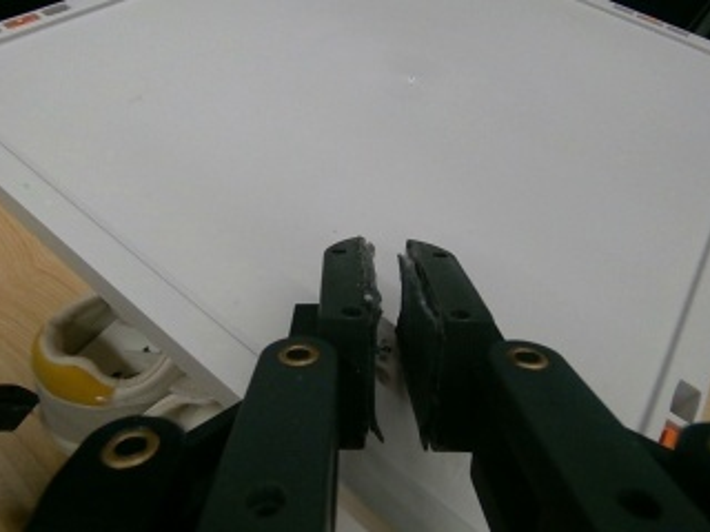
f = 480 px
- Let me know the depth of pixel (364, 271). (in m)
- 0.087 meters from the camera.
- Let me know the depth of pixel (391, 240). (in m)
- 0.132 meters from the camera.
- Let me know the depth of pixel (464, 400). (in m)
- 0.076 meters from the camera.
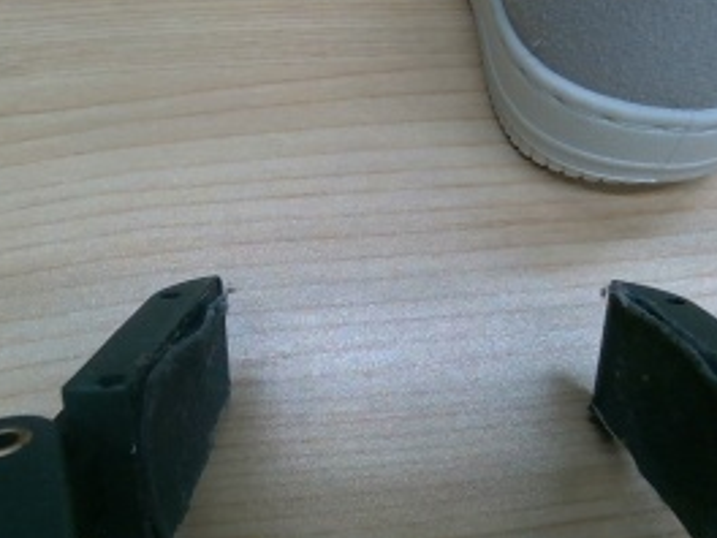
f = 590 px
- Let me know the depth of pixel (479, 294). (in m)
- 0.117 meters from the camera.
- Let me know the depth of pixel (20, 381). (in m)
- 0.107 meters from the camera.
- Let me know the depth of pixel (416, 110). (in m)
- 0.143 meters from the camera.
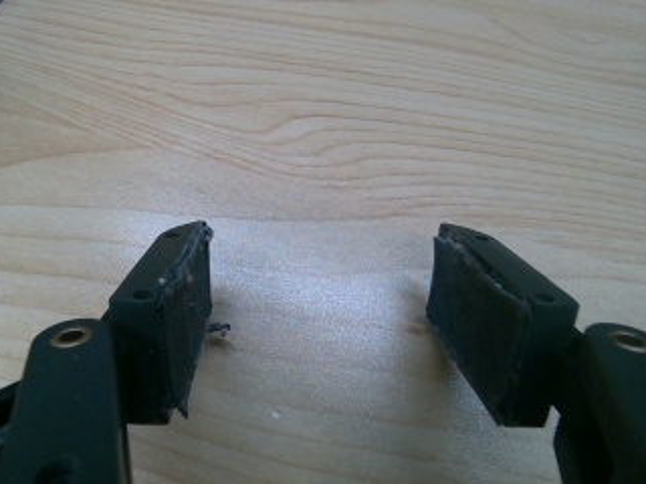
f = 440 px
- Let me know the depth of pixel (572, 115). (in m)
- 0.148 meters from the camera.
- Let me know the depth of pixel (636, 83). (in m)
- 0.158 meters from the camera.
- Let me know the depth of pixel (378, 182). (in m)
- 0.128 meters from the camera.
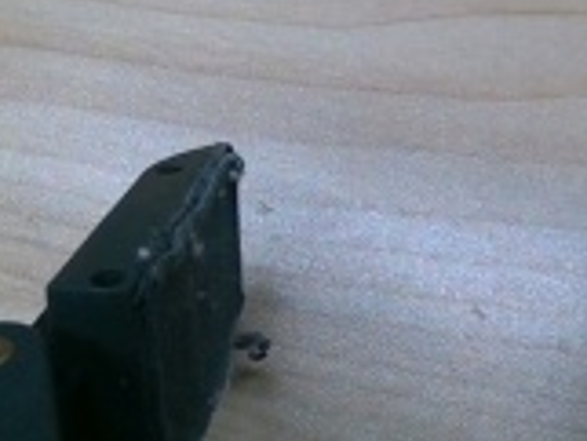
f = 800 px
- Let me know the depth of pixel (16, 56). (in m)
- 0.131 meters from the camera.
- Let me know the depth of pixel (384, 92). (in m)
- 0.122 meters from the camera.
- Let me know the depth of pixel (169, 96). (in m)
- 0.125 meters from the camera.
